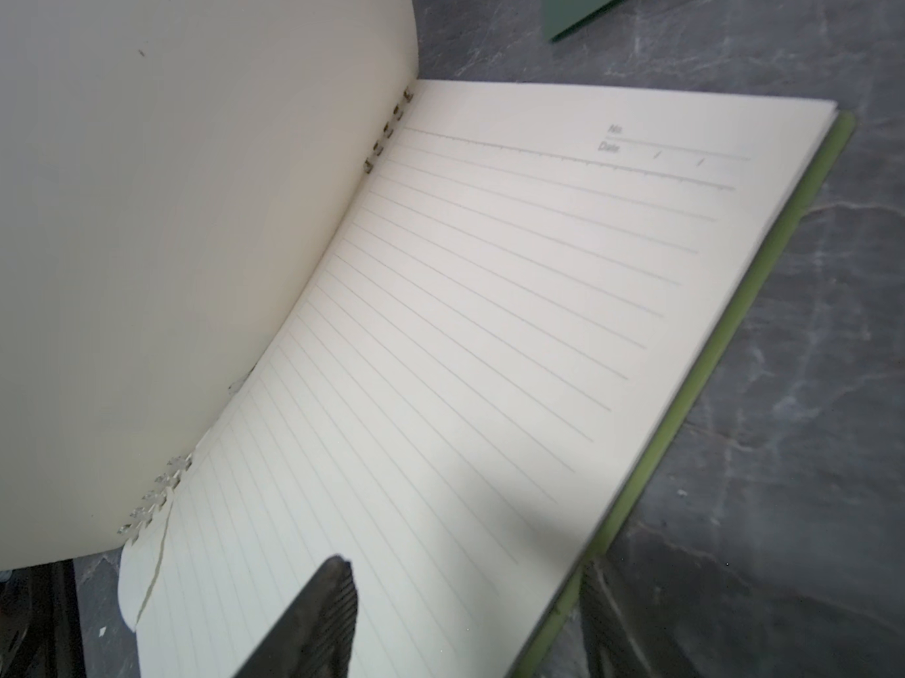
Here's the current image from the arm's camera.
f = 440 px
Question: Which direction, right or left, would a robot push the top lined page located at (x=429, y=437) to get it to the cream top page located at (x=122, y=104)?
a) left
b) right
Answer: a) left

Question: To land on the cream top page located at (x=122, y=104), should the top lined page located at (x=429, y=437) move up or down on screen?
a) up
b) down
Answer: a) up

